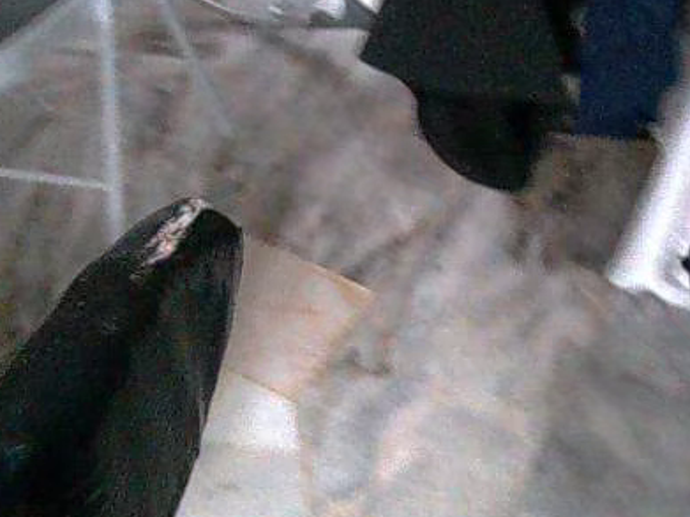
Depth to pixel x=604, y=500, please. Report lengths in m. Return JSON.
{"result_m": 0.806}

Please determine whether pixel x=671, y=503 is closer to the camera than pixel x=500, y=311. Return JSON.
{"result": true}

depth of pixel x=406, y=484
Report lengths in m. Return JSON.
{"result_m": 0.835}

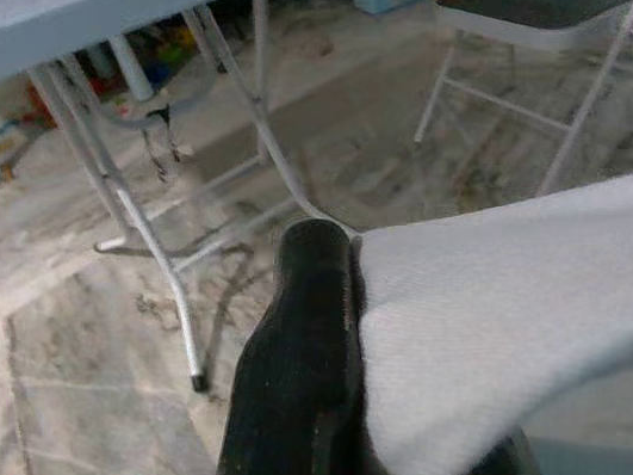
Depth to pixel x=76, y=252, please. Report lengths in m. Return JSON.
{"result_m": 1.319}

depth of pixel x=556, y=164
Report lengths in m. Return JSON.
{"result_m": 1.080}

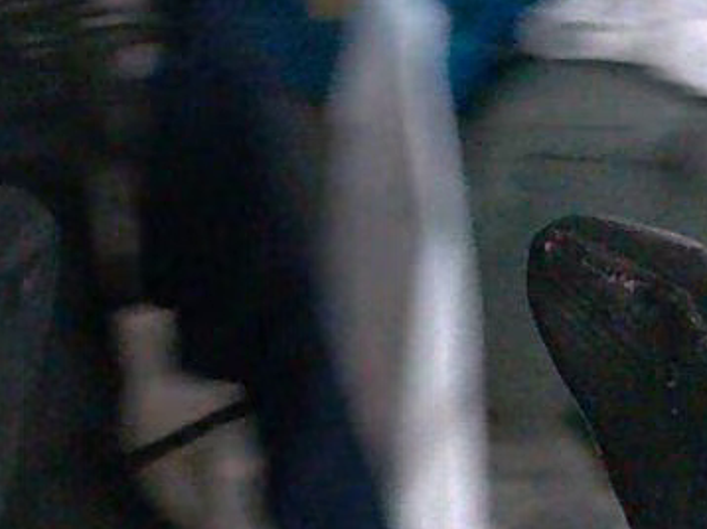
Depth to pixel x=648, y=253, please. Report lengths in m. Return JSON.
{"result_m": 0.086}

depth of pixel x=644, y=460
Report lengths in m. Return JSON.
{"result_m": 0.084}

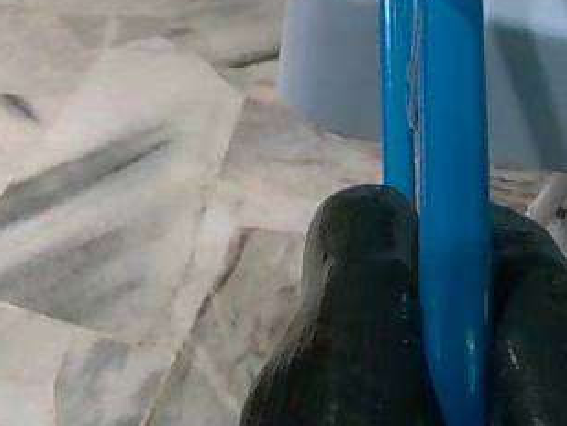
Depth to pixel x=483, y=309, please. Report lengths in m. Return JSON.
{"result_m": 0.065}

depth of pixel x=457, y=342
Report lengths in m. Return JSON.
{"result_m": 0.064}

